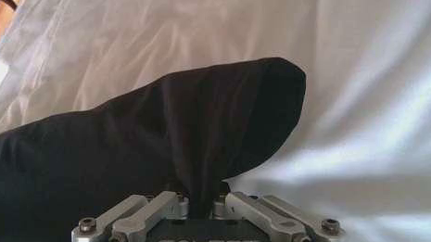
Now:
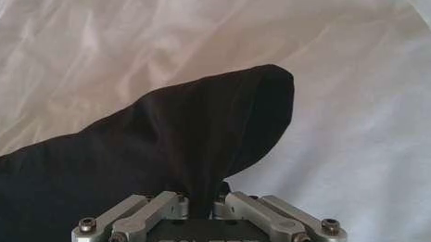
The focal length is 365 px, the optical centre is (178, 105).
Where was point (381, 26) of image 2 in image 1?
out of view
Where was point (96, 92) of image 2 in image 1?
out of view
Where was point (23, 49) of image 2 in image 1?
out of view
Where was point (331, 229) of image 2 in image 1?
on the gripper
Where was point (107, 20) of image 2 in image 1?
out of view
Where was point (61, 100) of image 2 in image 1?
out of view
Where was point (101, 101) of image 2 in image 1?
out of view
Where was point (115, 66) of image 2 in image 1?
out of view
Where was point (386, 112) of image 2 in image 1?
out of view
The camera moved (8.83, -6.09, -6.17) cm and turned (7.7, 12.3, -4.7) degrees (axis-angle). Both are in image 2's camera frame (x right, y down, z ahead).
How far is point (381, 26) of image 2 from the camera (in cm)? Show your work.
In image 1: out of view, so can't triangulate
Depth ≈ 30.0 cm
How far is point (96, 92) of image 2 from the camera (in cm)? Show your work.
In image 1: out of view, so can't triangulate
Depth ≈ 44.5 cm
